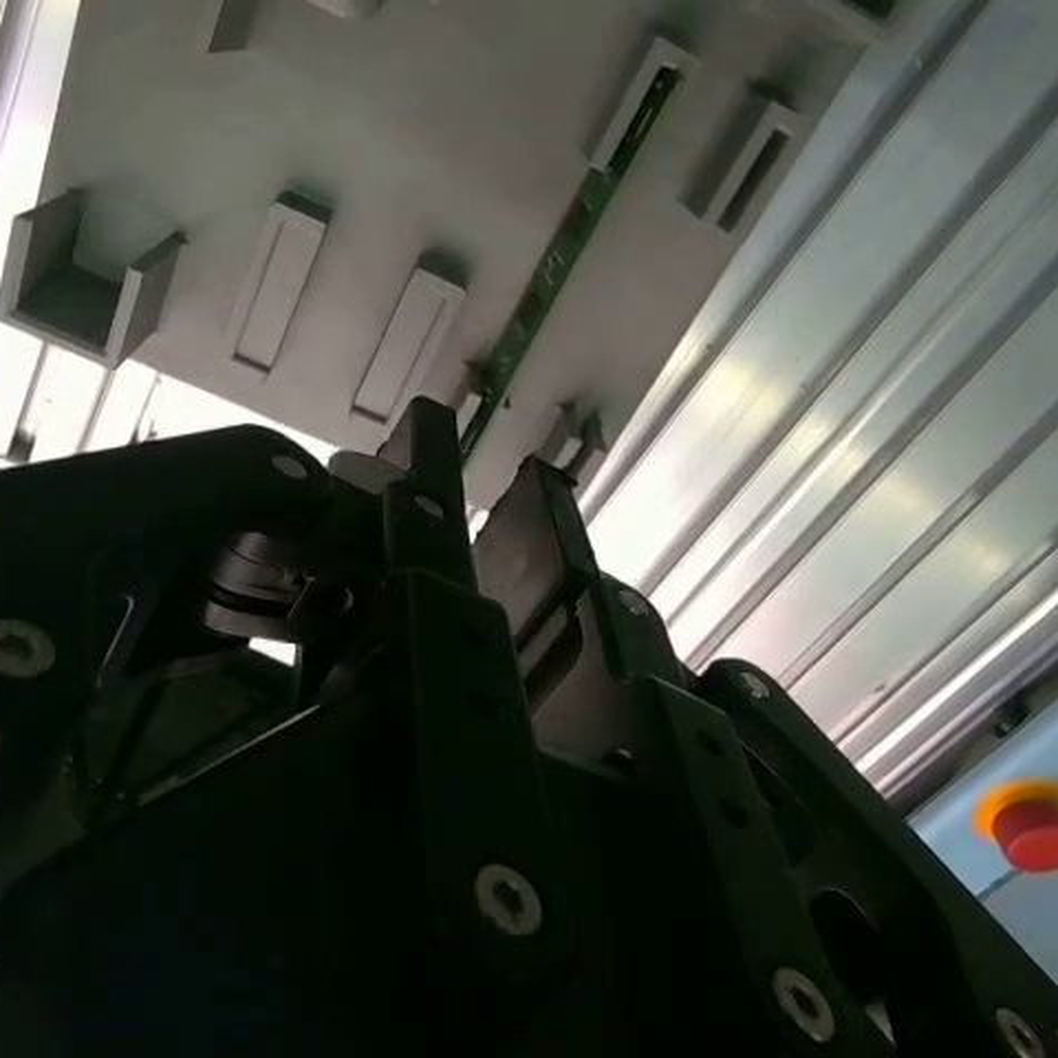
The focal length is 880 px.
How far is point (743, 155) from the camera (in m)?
0.239
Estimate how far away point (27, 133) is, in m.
0.273
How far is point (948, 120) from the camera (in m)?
0.257
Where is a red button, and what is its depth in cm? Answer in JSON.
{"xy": [1039, 838], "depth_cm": 33.6}
